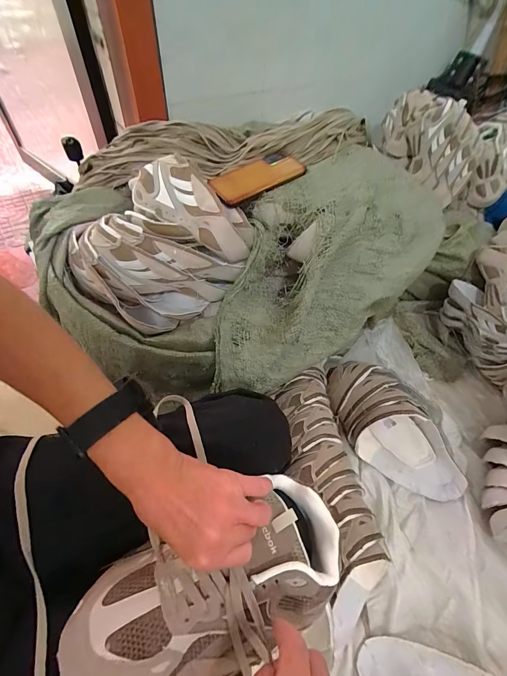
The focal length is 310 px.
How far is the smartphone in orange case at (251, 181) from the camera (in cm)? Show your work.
Edges: (216, 196), (299, 161)
Real span ≈ 15.4 cm
Apparent span = √((299 - 216)² + (196 - 161)²) = 90 px
Depth = focal length × real span / apparent span = 310 × 15.4 / 90 = 53.0 cm
